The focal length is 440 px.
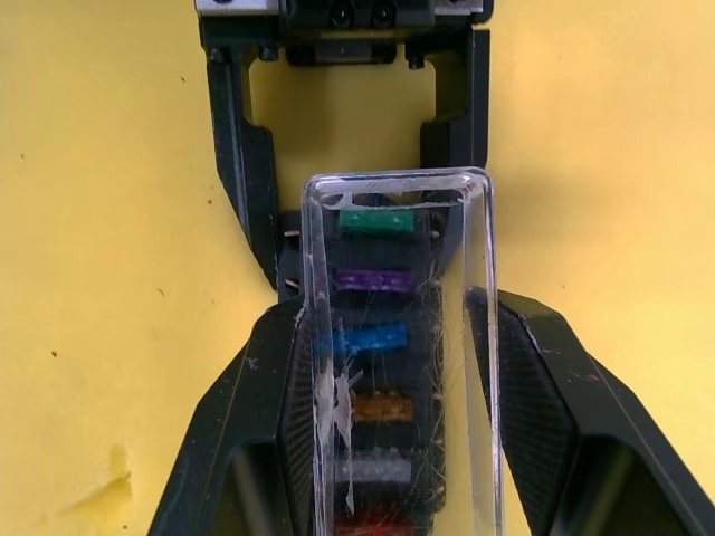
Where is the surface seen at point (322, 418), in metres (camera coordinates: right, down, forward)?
(-0.008, 0.035, 0.100)

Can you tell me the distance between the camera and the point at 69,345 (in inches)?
5.51

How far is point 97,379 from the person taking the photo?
0.460ft

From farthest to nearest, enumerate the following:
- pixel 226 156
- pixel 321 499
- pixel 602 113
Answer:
pixel 602 113
pixel 226 156
pixel 321 499

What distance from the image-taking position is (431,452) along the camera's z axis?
9.8 centimetres

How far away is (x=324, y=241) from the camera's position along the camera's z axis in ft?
0.340

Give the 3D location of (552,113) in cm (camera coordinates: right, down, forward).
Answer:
(7.4, -5.7, 16.6)

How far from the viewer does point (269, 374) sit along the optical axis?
0.068m

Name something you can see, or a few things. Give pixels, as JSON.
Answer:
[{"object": "clear cover", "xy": [402, 191]}]

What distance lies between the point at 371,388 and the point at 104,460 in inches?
3.91

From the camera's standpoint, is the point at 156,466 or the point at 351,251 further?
the point at 156,466

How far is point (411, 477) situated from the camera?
9.7 cm

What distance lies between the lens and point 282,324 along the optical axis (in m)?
0.079

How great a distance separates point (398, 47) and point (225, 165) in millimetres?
80

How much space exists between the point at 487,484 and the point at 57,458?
0.132 m

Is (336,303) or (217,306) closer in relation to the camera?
(336,303)

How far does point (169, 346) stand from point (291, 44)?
0.333 feet

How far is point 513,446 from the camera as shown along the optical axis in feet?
0.251
